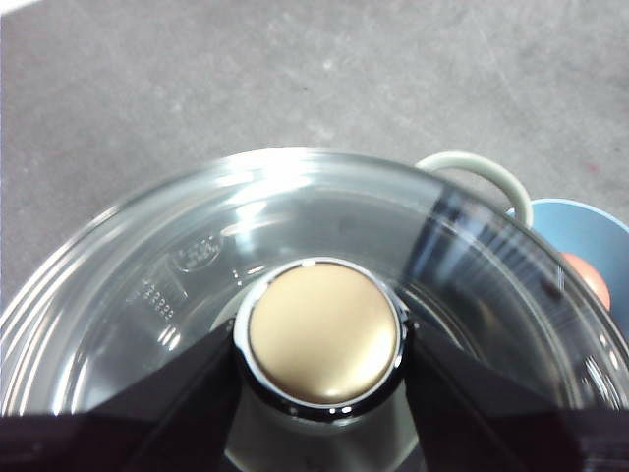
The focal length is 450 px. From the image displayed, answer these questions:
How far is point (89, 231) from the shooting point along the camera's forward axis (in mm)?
199

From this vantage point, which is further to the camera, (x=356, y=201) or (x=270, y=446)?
(x=356, y=201)

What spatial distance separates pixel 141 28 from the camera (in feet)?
1.55

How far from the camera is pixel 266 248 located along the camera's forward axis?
221 millimetres

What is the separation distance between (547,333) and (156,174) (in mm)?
320

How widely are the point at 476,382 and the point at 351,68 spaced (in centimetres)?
41.3

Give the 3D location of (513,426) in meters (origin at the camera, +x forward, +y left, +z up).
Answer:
(0.067, -0.029, -0.029)

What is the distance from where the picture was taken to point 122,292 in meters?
0.20

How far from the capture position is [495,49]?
1.535 feet

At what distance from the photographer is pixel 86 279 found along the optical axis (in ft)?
0.62

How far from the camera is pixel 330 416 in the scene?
3.74 inches

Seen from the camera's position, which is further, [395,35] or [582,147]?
[395,35]

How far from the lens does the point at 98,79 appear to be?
436 mm

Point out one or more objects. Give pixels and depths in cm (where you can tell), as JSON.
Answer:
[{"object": "egg", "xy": [592, 280]}, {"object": "plate", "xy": [580, 222], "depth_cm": 31.7}]

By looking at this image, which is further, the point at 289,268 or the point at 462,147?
the point at 462,147

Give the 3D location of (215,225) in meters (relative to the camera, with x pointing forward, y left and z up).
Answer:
(0.213, 0.051, 0.005)

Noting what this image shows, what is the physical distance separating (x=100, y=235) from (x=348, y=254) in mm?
114

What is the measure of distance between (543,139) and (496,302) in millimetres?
269
